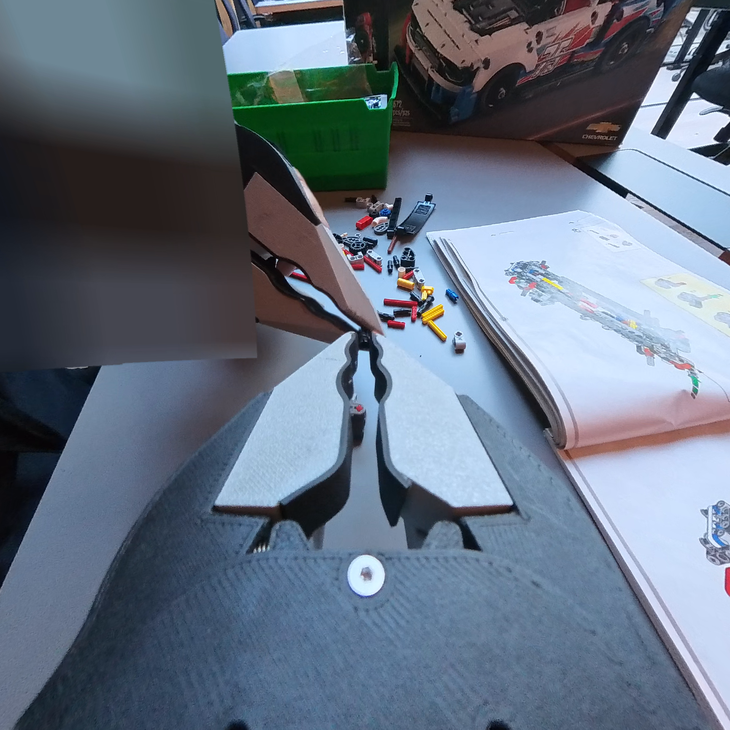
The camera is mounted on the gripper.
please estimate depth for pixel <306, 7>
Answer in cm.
200.0 cm

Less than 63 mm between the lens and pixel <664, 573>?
No

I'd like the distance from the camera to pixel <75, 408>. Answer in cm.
26.0 cm

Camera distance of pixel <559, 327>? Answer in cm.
23.0 cm

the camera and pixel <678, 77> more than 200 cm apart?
Yes

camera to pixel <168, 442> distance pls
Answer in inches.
8.4 in

